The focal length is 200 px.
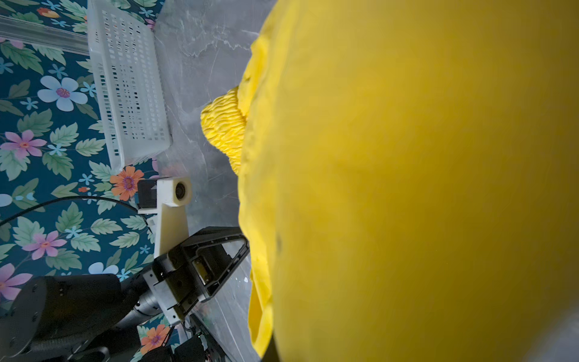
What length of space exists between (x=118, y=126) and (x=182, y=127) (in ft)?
0.36

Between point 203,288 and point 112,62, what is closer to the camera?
point 203,288

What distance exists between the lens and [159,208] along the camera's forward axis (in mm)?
225

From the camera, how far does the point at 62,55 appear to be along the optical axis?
0.56 metres

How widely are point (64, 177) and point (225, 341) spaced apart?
60.9 cm

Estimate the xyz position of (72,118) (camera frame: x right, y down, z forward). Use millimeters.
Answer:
(-656, -149, 574)

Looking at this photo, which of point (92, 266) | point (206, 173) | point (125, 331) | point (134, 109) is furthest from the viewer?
point (92, 266)

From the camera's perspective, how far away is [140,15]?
0.50m

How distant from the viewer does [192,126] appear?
40.8 centimetres

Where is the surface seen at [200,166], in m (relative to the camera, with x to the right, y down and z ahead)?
(-0.208, -0.015, 0.408)

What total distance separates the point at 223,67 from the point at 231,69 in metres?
0.02

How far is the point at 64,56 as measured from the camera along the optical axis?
0.56m

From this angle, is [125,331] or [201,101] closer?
[125,331]

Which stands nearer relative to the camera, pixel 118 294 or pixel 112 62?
pixel 118 294

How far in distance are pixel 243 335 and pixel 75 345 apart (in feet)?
0.80

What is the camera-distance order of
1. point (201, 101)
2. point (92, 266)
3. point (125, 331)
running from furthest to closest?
1. point (92, 266)
2. point (201, 101)
3. point (125, 331)

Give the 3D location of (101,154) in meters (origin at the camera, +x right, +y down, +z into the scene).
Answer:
(-0.616, -0.057, 0.615)

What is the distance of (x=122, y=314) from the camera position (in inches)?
8.59

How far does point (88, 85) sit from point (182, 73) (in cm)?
44.0

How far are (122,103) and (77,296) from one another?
36.7cm

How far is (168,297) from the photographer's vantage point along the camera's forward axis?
0.20 m

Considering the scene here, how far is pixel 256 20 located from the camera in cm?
23.4

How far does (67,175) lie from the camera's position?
565mm
